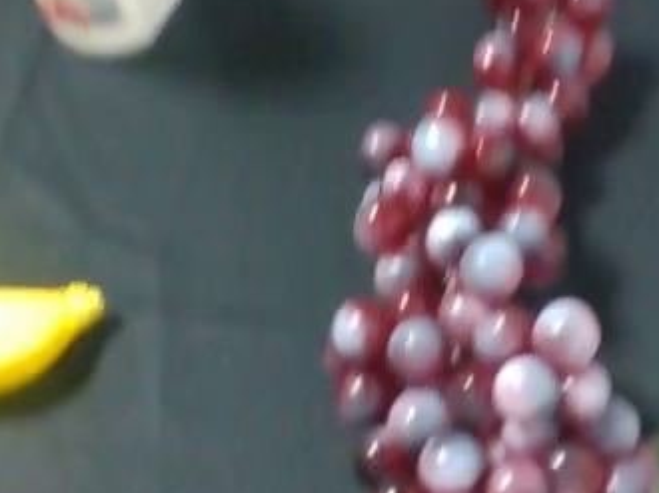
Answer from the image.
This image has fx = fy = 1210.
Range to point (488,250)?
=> Point (488,250) is at a depth of 37.0 cm.
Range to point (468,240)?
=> Point (468,240) is at a depth of 37.9 cm.
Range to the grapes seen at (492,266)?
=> The grapes seen at (492,266) is at a depth of 36.7 cm.
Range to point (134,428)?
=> Point (134,428) is at a depth of 42.1 cm.
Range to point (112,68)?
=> Point (112,68) is at a depth of 50.1 cm.
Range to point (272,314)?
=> Point (272,314) is at a depth of 43.7 cm.
